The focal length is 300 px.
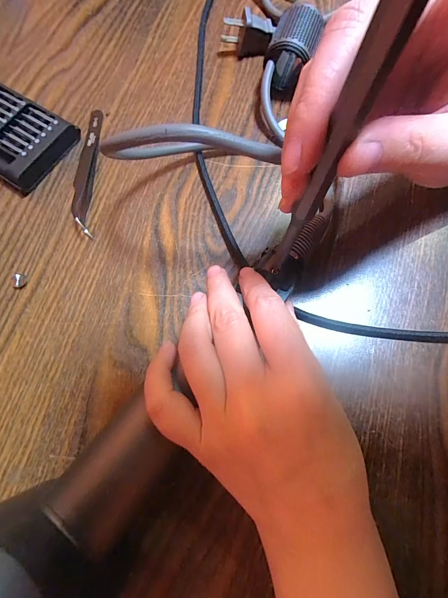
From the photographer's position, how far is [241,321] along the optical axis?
133 mm

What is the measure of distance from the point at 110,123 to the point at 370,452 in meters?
0.302

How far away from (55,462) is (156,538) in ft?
0.236

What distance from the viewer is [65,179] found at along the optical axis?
229 mm

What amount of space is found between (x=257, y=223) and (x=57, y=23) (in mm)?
273

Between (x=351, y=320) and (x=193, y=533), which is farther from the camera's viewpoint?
(x=351, y=320)

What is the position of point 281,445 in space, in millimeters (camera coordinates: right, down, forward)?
(21, 53, 109)

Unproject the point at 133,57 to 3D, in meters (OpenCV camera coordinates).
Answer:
(-0.080, -0.213, 0.264)

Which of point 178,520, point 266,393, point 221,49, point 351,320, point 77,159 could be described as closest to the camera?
point 266,393

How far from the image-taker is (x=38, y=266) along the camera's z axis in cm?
20.9

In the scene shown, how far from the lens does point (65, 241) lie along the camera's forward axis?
21.5cm

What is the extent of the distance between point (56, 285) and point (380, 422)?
0.227 meters

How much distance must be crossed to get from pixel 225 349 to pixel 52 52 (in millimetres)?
319

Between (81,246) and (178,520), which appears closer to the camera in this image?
(178,520)

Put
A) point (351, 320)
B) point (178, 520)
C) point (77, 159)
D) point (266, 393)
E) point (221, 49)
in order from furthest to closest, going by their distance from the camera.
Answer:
point (221, 49)
point (77, 159)
point (351, 320)
point (178, 520)
point (266, 393)

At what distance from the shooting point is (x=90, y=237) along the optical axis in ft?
0.705

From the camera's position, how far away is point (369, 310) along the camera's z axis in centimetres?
19.7

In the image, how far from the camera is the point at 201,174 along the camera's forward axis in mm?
228

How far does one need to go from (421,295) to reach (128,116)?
10.21 inches

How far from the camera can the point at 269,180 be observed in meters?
0.227

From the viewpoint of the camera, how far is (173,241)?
0.213 m

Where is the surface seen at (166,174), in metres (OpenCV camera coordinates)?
(-0.045, -0.096, 0.231)
